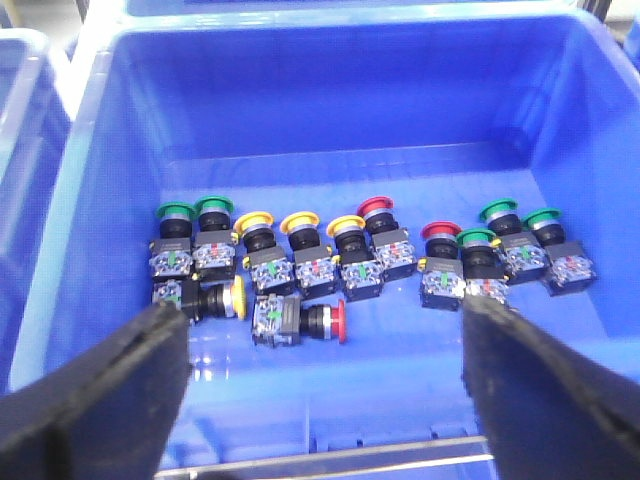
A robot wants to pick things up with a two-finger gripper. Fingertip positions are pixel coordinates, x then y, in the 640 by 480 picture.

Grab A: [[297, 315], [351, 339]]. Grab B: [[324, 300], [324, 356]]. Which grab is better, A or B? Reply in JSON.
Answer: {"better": "B", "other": "finger_hits_object"}

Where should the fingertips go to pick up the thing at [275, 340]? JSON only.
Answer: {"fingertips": [[245, 345], [350, 336]]}

